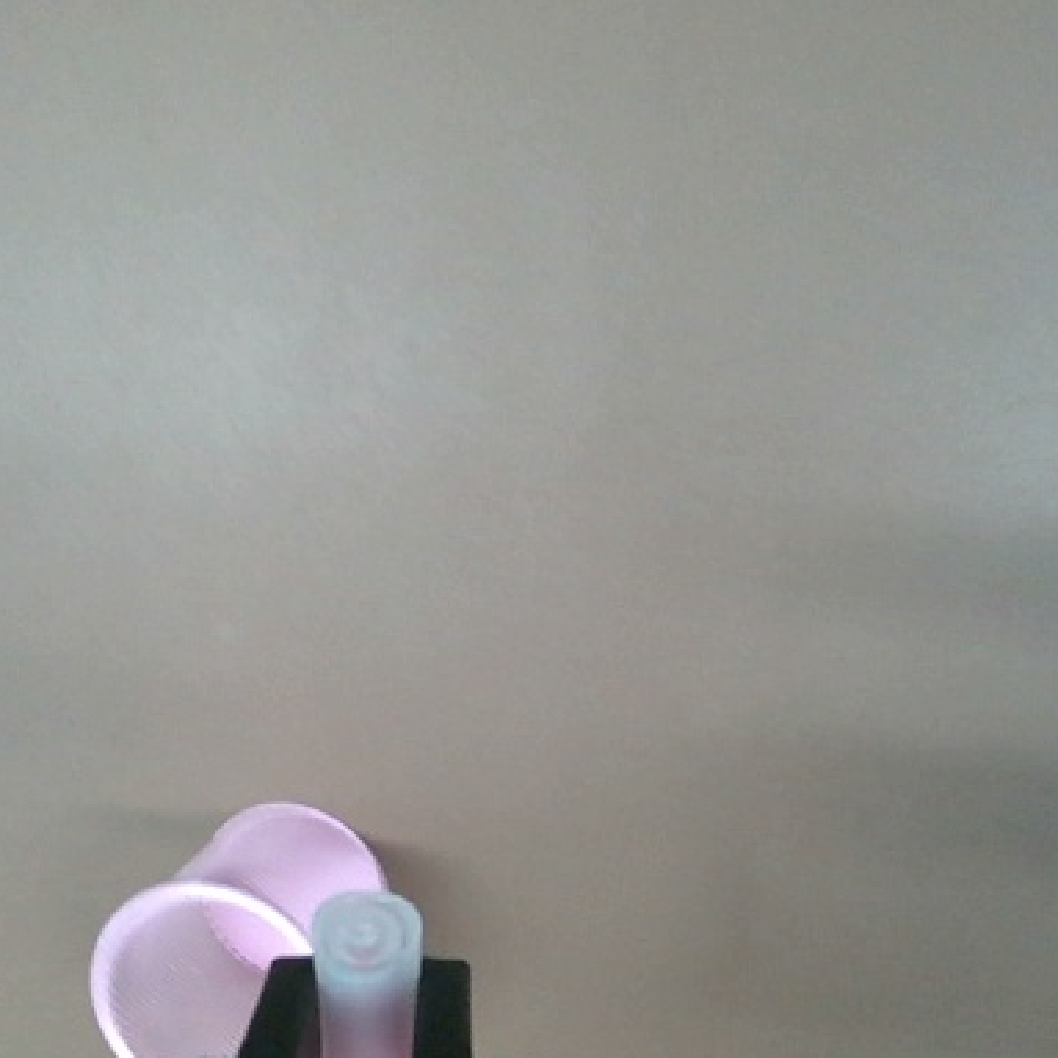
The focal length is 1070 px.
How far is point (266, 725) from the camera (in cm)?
46.0
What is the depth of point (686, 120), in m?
0.39
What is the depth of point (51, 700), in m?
0.48
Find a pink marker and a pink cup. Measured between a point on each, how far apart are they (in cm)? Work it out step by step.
Pink marker: at (366, 935), depth ≈ 15.0 cm
Pink cup: at (189, 948), depth ≈ 45.0 cm
Gap across the image ≈ 12.4 cm
Depth gap = 45.0 − 15.0 = 30.0 cm
Total distance = √(gap across the image² + depth gap²) = √(12.4² + 30.0²) = 32.5 cm
